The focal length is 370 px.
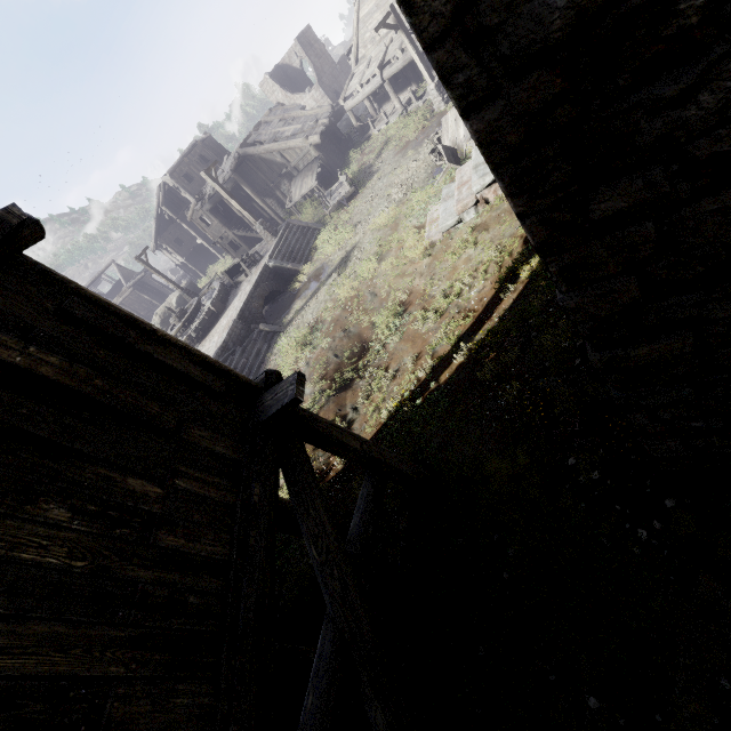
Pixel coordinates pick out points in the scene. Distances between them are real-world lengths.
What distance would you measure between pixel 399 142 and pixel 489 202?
41.7 ft

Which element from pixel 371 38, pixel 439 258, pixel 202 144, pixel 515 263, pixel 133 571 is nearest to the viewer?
pixel 133 571

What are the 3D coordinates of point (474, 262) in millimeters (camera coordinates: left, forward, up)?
(-2931, 9820, 2777)

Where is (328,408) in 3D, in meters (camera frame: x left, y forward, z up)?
(1.11, 10.91, -1.28)

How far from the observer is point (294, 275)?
19703mm

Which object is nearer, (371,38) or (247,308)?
(247,308)

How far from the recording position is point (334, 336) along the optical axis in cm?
1320

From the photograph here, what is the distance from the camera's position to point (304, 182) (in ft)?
84.0

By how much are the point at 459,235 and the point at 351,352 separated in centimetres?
505

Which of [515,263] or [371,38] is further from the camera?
[371,38]

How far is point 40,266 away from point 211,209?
30.0 meters

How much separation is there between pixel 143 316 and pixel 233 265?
2906 centimetres

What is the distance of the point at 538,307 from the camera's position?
7359 millimetres

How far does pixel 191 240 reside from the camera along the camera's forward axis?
134ft

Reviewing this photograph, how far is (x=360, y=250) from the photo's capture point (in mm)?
15680

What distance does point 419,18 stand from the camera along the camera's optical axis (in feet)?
4.95

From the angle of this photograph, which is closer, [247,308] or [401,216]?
[401,216]

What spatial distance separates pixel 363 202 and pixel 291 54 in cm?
3696

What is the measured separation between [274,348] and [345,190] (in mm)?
10657

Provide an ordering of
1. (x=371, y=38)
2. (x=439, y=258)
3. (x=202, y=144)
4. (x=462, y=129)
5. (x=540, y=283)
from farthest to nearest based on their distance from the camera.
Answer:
(x=202, y=144) > (x=371, y=38) > (x=462, y=129) > (x=439, y=258) > (x=540, y=283)

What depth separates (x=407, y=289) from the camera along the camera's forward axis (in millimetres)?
12445

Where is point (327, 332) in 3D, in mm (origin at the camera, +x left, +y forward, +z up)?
(1415, 13516, 1204)

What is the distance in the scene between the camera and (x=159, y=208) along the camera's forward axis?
38469 millimetres
